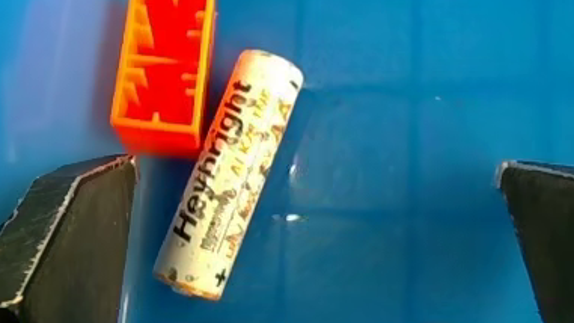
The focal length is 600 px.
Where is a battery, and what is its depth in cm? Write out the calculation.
Pixel: (205, 233)
Edge pixels: (183, 291), (277, 56)
Size in pixels = √((277 - 183)² + (291 - 56)²) = 253 px
Actual size ≈ 4.7 cm
Depth = focal length × actual size / size in pixels = 600 × 4.7 / 253 = 11.1 cm
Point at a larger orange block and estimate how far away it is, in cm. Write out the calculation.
Pixel: (169, 27)
Edge pixels: (121, 58), (208, 68)
Size in pixels = √((208 - 121)² + (68 - 58)²) = 88 px
Actual size ≈ 1.5 cm
Depth = focal length × actual size / size in pixels = 600 × 1.5 / 88 = 10.2 cm
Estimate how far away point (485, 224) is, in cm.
10.9
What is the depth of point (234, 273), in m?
0.12
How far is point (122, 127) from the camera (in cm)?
10.6
